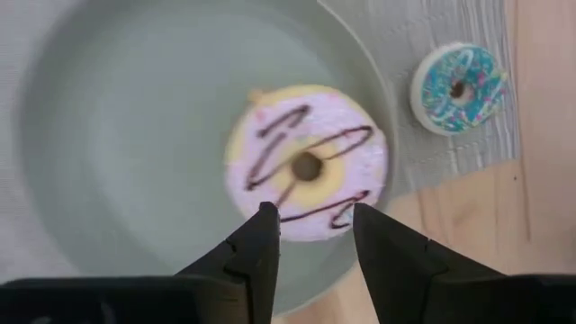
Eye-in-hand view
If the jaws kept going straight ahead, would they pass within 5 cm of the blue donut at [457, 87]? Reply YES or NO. NO.
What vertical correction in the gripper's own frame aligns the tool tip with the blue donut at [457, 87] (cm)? up: 3.9
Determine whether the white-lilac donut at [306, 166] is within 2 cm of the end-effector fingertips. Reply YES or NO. NO.
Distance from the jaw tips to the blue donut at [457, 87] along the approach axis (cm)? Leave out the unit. 6.5
